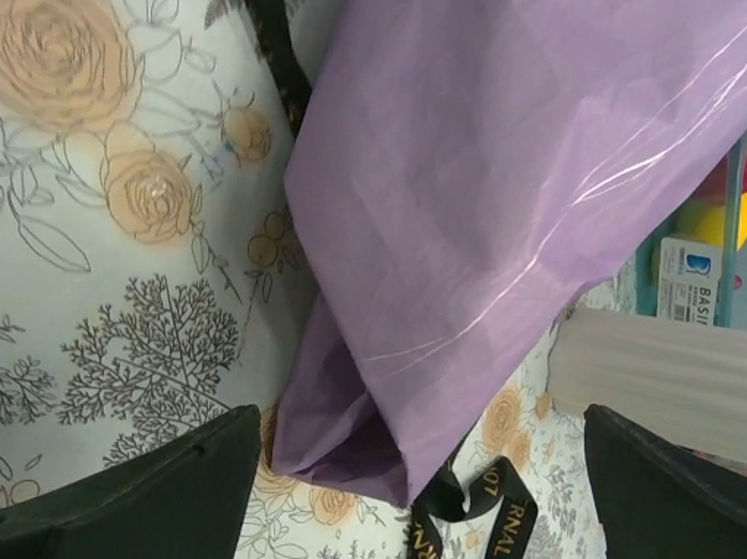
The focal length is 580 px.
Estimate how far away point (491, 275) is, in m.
0.167
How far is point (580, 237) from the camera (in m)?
0.183
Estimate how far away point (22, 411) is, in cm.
15.2
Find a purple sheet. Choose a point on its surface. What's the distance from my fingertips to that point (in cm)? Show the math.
Where the fingertips would meet: pixel (419, 418), depth ≈ 14.9 cm
Purple sheet: pixel (501, 136), depth ≈ 16.6 cm
Ahead = object depth - fingertip depth = 16.6 - 14.9 = 1.7 cm
Right of the fingertips ≈ 2.3 cm
Down from the fingertips ≈ -7.9 cm
Distance = sqrt(ahead^2 + right^2 + down^2) = sqrt(1.7^2 + 2.3^2 + (-7.9)^2) = 8.4 cm
